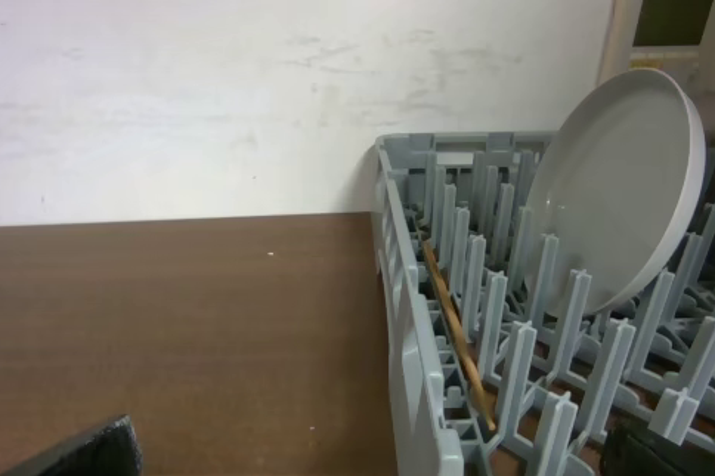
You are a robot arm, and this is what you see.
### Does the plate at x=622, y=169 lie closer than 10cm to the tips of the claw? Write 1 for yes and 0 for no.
0

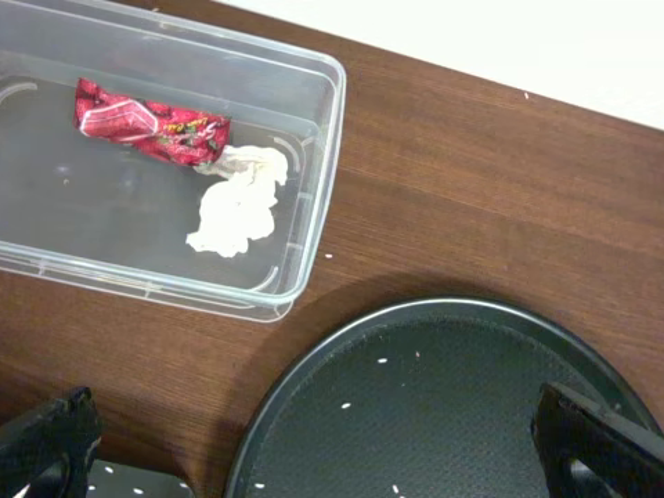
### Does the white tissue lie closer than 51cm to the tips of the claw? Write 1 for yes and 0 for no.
1

